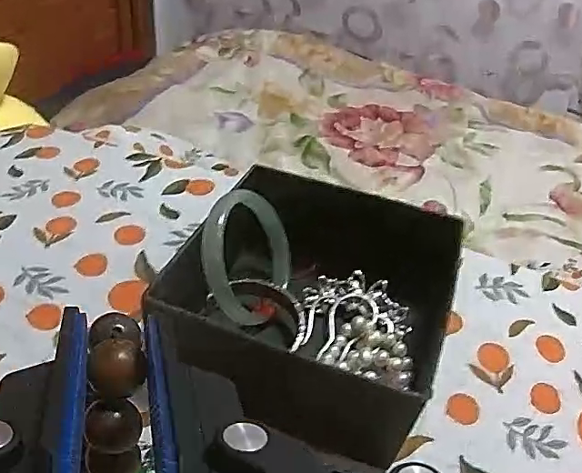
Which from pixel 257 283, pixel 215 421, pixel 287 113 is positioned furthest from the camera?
pixel 287 113

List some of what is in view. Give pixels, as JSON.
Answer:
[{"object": "green bangle", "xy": [247, 258]}]

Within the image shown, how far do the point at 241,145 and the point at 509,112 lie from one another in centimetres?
69.3

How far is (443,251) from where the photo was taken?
0.306 m

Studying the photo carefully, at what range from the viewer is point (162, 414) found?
0.284 feet

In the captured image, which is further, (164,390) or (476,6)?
(476,6)

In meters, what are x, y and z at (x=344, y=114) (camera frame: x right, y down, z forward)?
(0.124, -0.262, 1.216)

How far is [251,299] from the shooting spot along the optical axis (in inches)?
12.00

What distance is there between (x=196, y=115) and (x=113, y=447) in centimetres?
99.7

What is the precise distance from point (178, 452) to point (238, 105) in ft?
3.650

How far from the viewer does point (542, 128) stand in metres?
1.231

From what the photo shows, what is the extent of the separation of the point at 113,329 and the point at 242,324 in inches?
6.91

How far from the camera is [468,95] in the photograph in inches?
52.21

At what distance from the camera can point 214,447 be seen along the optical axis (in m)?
0.080

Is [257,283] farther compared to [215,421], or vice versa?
[257,283]

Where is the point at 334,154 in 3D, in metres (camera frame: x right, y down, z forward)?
(0.084, -0.150, 1.044)

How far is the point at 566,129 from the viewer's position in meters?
1.239

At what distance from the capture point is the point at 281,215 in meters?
0.330
